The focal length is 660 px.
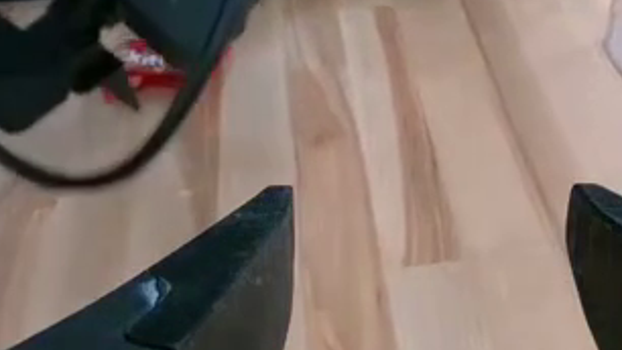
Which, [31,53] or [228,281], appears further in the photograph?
[31,53]

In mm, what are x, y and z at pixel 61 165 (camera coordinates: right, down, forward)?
(-146, -7, 412)

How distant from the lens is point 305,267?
355 millimetres

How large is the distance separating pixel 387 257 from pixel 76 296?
0.158 m

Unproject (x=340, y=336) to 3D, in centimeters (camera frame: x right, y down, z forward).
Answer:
(1.5, 7.7, 32.8)

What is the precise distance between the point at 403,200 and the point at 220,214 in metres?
0.103

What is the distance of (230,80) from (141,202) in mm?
111

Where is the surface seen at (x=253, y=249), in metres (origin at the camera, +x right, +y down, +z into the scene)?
(-0.007, 0.009, 0.083)

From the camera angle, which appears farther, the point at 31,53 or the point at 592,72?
the point at 592,72

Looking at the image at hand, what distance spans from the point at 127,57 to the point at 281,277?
0.389m

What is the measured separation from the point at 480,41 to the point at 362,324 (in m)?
0.240

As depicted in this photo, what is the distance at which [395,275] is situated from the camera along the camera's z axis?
0.347 m

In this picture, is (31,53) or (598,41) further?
(598,41)

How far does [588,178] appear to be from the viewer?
379mm

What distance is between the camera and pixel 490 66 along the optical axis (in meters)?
0.451

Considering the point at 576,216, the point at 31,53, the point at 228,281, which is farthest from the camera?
the point at 31,53

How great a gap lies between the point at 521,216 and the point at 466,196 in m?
0.033

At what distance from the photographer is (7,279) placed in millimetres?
363

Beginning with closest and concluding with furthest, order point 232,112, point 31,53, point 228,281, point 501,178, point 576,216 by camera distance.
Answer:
point 228,281
point 576,216
point 31,53
point 501,178
point 232,112

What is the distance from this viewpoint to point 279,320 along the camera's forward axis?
0.316ft

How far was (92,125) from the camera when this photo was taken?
0.435 m

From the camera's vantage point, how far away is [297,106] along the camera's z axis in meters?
0.436

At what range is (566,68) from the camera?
44.5 centimetres
